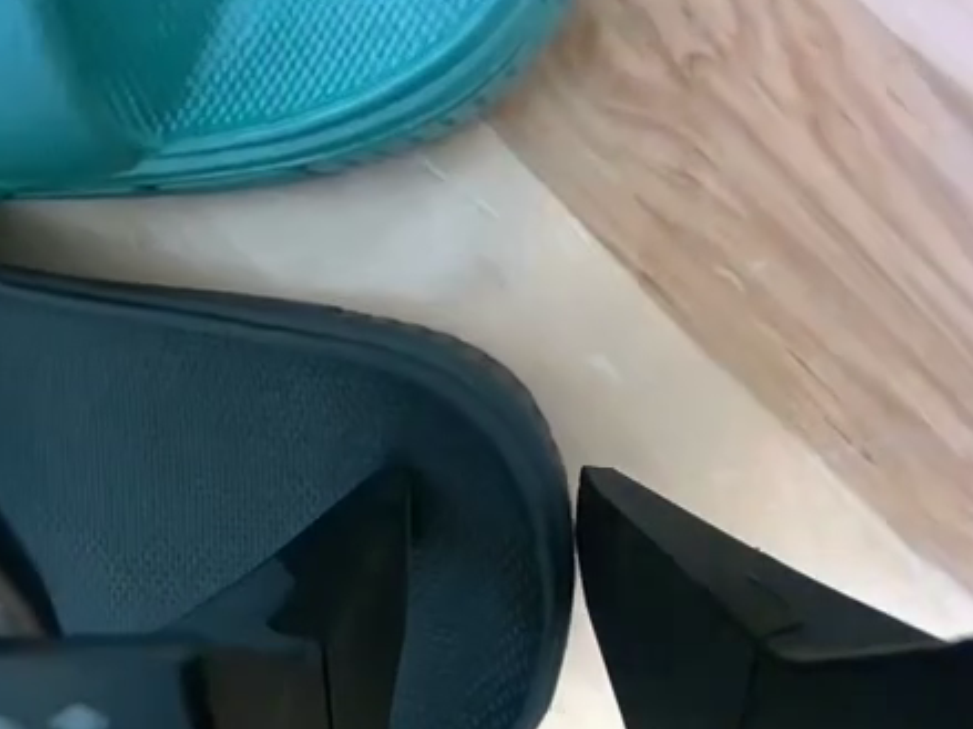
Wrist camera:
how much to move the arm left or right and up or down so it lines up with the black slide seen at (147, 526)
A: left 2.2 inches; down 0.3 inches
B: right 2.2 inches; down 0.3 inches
A
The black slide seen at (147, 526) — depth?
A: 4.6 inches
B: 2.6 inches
A
